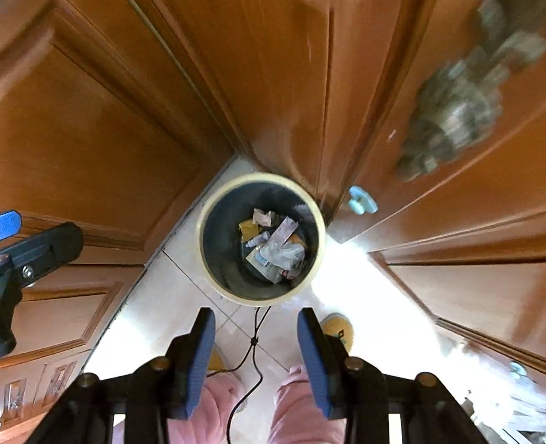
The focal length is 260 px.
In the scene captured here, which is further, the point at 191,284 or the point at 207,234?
the point at 191,284

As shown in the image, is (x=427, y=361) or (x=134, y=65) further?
(x=427, y=361)

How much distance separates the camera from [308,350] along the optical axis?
0.092 m

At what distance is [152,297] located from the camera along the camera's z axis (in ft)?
2.207

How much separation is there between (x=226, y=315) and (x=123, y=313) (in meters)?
0.352

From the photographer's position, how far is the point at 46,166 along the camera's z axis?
0.234 meters

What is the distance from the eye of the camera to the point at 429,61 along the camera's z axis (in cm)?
7.6

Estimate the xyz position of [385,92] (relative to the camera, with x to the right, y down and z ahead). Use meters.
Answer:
(0.062, -0.071, 0.117)

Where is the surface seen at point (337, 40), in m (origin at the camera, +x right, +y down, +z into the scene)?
(0.036, -0.097, 0.108)

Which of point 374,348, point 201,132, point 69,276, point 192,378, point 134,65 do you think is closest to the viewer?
point 192,378

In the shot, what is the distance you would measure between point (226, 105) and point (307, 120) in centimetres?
20.4

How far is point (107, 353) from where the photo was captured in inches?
25.80

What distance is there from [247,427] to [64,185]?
0.772m

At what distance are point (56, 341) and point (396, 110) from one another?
2.380ft

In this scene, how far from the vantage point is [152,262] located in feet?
2.269

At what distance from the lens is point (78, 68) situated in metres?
0.190

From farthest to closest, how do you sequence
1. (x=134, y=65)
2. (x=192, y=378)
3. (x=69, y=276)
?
(x=69, y=276) > (x=134, y=65) > (x=192, y=378)

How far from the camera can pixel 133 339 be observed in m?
0.655

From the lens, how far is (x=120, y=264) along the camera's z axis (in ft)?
1.741

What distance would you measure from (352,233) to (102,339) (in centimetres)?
84.4

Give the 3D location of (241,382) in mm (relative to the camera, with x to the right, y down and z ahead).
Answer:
(-83, 445, 607)

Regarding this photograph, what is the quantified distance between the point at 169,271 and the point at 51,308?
370 millimetres

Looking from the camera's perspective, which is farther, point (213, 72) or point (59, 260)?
point (213, 72)
